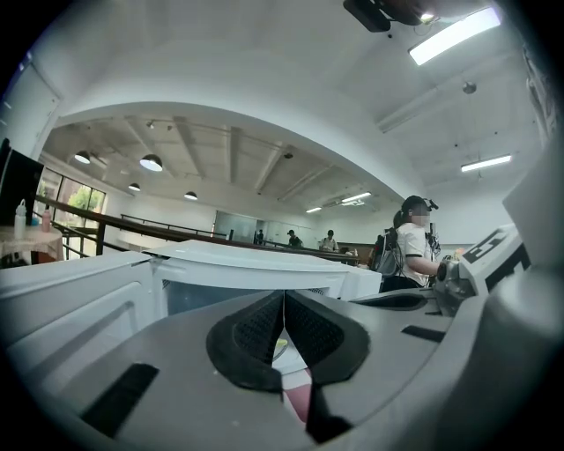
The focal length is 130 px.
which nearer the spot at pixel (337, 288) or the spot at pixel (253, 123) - The spot at pixel (337, 288)
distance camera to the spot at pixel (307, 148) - 1.46 meters
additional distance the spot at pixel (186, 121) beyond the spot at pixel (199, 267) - 1.94 meters
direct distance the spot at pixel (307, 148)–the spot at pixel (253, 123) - 0.68 meters
